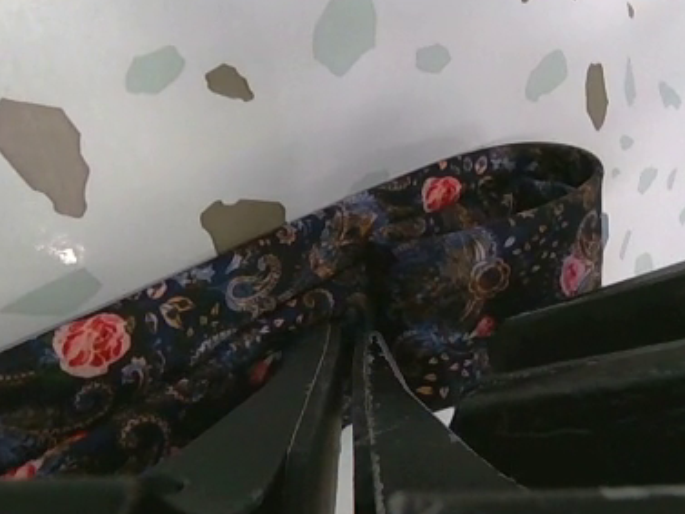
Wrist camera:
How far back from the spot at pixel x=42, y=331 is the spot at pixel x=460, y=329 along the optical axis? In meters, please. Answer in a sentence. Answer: The spot at pixel x=460, y=329 is more remote from the camera than the spot at pixel x=42, y=331 by 0.026 m.
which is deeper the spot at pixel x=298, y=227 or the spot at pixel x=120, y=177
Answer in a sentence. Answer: Depth comparison of the spot at pixel x=298, y=227 and the spot at pixel x=120, y=177: the farther is the spot at pixel x=298, y=227.
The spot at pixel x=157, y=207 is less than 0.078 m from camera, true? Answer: No
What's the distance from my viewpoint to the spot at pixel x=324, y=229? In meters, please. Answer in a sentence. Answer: The camera sees the spot at pixel x=324, y=229 at a depth of 0.148 m.
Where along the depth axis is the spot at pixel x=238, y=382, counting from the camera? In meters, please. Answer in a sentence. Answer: The distance from the camera to the spot at pixel x=238, y=382 is 0.135 m.
